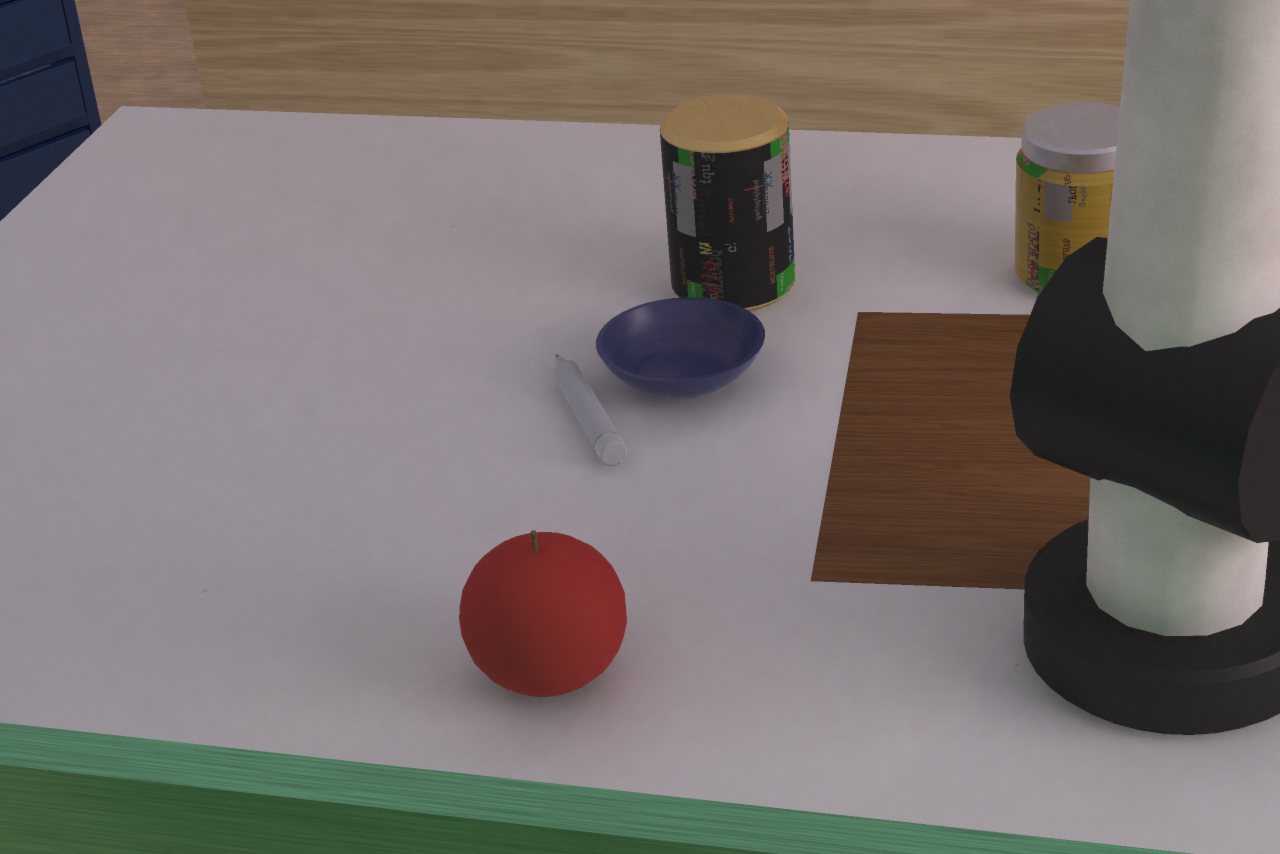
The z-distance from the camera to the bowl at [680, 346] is 1281 mm.
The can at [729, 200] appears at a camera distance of 1277 mm.
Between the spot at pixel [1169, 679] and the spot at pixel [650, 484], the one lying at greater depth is the spot at pixel [650, 484].
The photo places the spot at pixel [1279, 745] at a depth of 962 mm.
